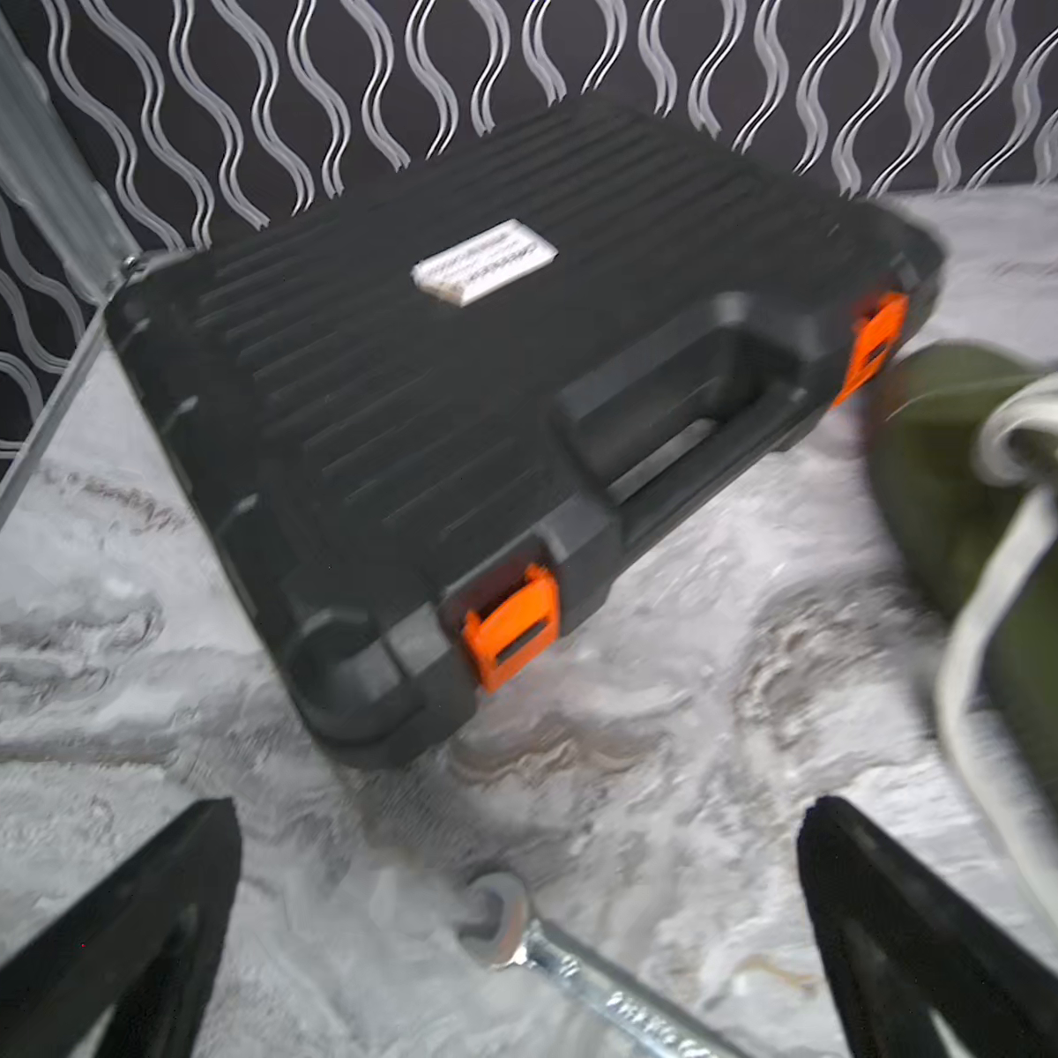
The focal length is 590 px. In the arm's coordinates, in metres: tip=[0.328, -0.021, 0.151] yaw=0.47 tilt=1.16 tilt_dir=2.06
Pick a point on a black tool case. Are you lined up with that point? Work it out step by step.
Black tool case: at (434, 460)
Going straight down, the gripper lands at: (540, 938)
Offset right in the image ≈ -0.036 m
Offset up in the image ≈ 0.135 m
Image right, in the arm's axes = (cos(yaw), sin(yaw)) = (cos(0.47), sin(0.47)) = (0.892, 0.453)
Image up, in the arm's axes = (-sin(yaw), cos(yaw)) = (-0.453, 0.892)
Move = offset right × image right + offset up × image up = -0.036 × (0.892, 0.453) + 0.135 × (-0.453, 0.892) = (-0.093, 0.104) m
Target = tip + move = (0.328, -0.021) + (-0.093, 0.104) = (0.235, 0.083) m
Distance to move = √((-0.093)² + 0.104²) = 0.140 m
Lined up (within 0.02 m)? 0.140 ≥ 0.02, so no
